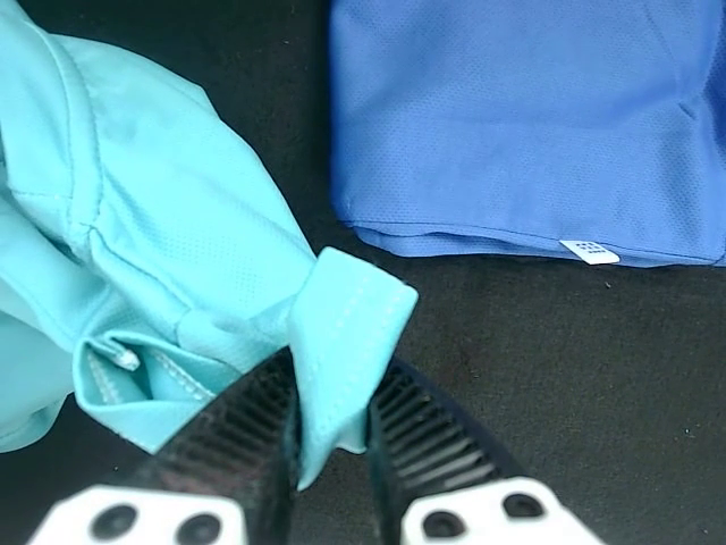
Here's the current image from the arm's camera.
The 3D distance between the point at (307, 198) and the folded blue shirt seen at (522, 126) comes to 9 centimetres.
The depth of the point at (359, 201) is 20 centimetres.
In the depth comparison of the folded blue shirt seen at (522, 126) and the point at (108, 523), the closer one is the point at (108, 523).
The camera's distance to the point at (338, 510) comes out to 26 centimetres.
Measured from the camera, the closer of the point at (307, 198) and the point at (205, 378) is the point at (205, 378).
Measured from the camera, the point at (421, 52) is 19 centimetres away.
